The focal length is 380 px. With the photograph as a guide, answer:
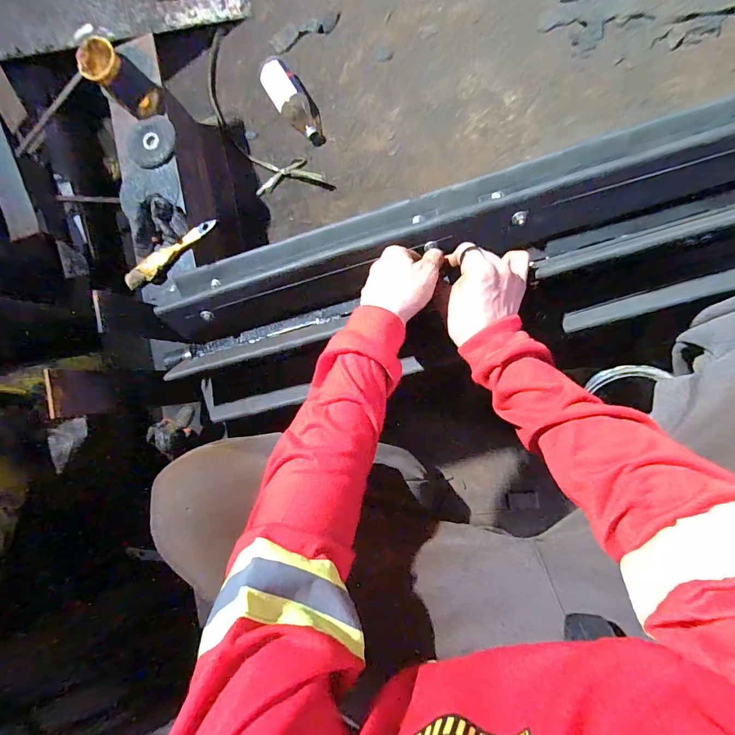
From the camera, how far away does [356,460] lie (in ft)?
1.007

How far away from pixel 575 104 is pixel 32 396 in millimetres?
1104

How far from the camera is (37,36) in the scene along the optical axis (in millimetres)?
728

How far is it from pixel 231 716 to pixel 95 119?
103.5cm

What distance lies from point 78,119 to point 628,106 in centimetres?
107.6

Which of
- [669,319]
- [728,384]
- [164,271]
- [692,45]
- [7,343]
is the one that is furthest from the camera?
[7,343]

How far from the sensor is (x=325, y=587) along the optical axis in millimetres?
258

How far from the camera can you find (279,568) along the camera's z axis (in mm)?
246

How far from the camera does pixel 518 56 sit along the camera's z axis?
746 millimetres

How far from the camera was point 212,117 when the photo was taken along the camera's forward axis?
2.748 feet

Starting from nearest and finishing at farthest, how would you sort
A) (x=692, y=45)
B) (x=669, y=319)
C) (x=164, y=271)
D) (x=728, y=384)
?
(x=728, y=384) → (x=669, y=319) → (x=164, y=271) → (x=692, y=45)

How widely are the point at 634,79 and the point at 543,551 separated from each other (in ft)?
2.832

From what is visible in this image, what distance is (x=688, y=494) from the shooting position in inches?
10.90

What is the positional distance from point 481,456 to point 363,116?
0.729 metres

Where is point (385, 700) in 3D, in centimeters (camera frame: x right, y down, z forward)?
(1.2, 22.4, 25.8)

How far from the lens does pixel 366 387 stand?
12.71 inches

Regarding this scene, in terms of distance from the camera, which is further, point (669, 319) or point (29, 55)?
point (29, 55)

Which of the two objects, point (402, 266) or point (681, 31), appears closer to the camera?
point (402, 266)

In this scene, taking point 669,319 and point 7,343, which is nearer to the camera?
point 669,319

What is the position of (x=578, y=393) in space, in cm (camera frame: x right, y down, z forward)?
(18.3, 2.3, 33.3)

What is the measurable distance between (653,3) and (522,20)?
23.4 cm

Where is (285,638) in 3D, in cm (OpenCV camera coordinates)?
(-4.8, 15.9, 22.4)

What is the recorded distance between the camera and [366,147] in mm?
789
